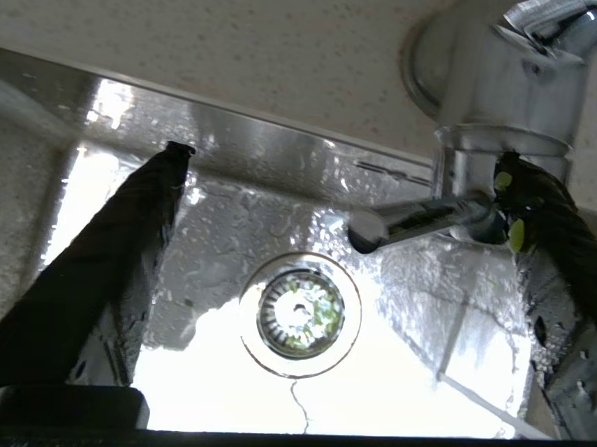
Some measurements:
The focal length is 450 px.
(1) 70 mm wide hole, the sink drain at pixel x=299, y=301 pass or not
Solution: Nope
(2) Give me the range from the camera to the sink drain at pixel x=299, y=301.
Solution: About 15.9 in
